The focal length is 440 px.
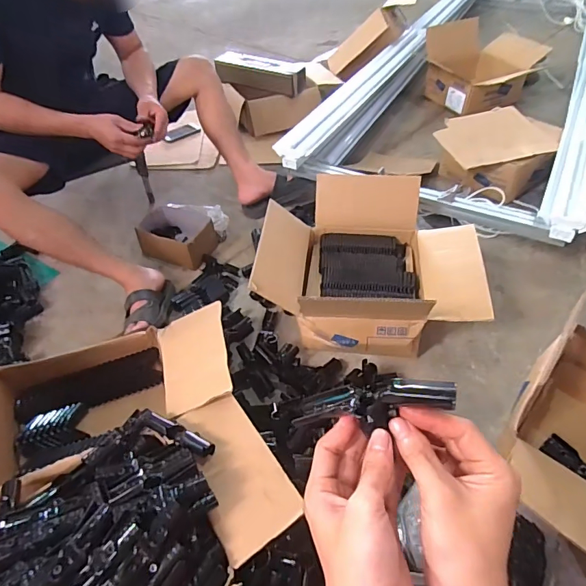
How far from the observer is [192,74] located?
1362 mm

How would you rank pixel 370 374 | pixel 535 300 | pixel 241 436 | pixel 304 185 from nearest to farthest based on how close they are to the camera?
pixel 241 436
pixel 370 374
pixel 535 300
pixel 304 185

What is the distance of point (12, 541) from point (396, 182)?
1021mm

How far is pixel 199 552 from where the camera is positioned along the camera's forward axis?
0.612m

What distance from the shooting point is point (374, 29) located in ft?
5.785

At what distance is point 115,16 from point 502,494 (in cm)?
143.2

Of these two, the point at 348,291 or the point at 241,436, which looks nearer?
the point at 241,436

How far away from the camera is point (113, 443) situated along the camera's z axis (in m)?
0.734

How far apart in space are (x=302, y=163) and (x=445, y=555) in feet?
3.992

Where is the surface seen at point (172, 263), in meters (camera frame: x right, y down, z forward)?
(-0.350, -0.084, 1.261)

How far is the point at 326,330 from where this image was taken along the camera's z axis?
969 mm

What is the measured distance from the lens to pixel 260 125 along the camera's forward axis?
1697 millimetres

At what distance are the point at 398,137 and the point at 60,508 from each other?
5.184 ft

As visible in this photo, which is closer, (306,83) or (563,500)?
(563,500)

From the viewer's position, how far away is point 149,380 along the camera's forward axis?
0.994 m

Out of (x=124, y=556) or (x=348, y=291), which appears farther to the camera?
(x=348, y=291)

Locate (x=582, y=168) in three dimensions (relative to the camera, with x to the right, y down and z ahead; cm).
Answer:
(75.9, -32.7, 113.9)

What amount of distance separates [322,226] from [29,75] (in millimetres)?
833

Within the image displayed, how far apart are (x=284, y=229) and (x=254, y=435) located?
0.505 meters

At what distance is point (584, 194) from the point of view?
1068 millimetres

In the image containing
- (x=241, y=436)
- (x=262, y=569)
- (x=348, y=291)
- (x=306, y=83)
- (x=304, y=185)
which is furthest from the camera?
(x=306, y=83)

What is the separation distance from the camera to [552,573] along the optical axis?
669 millimetres

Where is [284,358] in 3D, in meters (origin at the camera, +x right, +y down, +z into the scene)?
(-0.019, 0.145, 0.965)
